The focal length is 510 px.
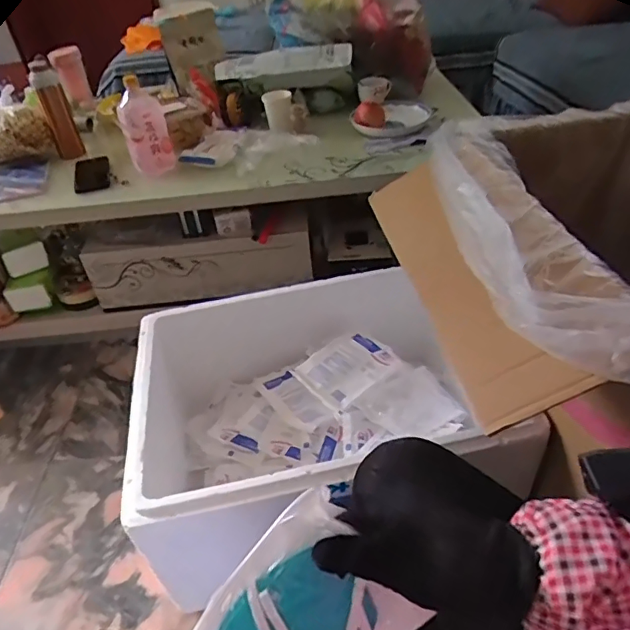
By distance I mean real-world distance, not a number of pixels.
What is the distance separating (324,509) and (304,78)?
1135mm

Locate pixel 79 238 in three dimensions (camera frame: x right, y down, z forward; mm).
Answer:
(-560, -183, 1223)

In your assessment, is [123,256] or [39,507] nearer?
[39,507]

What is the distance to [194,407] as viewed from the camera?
103.3cm

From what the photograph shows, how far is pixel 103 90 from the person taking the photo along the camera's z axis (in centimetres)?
196.7

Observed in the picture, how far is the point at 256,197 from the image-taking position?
3.637 feet

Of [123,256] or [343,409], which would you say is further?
[123,256]

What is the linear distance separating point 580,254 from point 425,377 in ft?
1.396

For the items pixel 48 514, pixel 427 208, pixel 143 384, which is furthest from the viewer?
pixel 48 514

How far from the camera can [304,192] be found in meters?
1.106

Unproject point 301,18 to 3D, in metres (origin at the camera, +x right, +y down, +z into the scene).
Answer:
(-0.035, -0.756, 1.313)

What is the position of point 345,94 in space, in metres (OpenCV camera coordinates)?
(0.075, -0.551, 1.283)

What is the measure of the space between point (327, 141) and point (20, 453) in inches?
38.24

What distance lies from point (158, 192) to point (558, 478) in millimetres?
939

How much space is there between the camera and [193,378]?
3.341ft

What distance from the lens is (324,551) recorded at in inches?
13.37

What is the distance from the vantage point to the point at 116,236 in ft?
3.933

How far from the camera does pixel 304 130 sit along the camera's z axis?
3.911 feet

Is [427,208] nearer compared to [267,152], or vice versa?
[427,208]

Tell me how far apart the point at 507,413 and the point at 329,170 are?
72.0cm

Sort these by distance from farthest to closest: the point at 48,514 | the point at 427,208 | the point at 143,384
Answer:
the point at 48,514
the point at 143,384
the point at 427,208

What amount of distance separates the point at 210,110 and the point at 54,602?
1.070 metres

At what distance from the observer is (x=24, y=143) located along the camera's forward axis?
1196 millimetres
